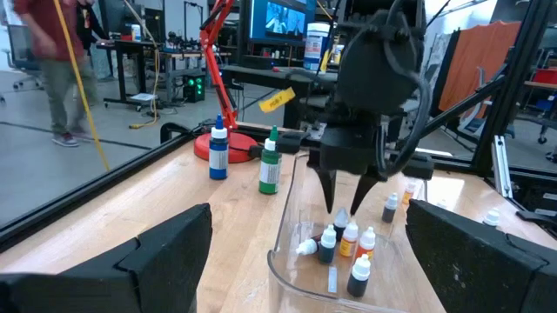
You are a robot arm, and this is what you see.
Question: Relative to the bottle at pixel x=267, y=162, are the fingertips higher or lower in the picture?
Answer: The fingertips are lower in the picture.

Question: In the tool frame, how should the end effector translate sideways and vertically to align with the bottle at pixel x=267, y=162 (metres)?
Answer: To line the gripper up with the bottle at pixel x=267, y=162 in its own frame, it should move 0.033 m left and 0.107 m down.

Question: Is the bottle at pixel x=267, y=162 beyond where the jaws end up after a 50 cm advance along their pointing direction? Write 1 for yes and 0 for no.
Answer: 0

